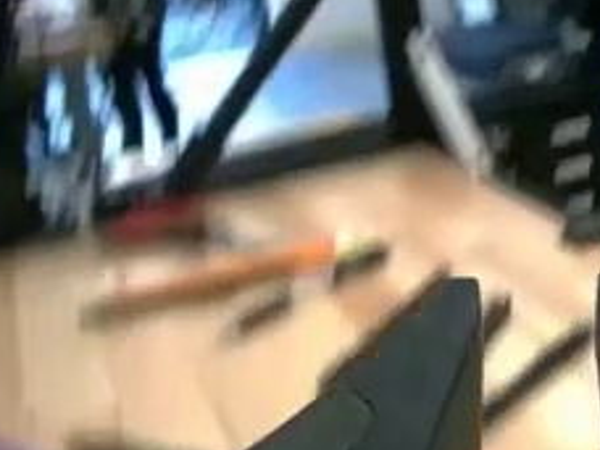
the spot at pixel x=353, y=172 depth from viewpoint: 0.78 metres
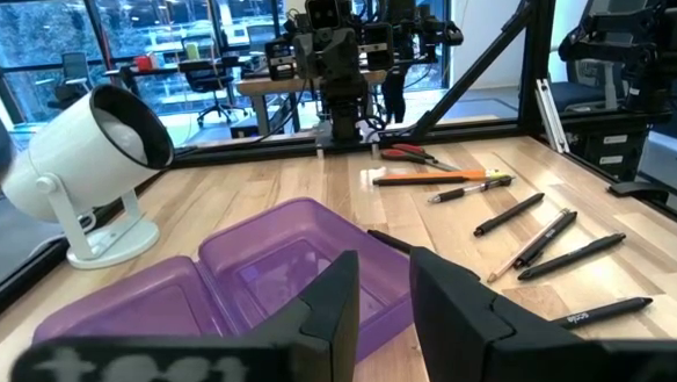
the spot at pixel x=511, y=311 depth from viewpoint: 0.07 metres
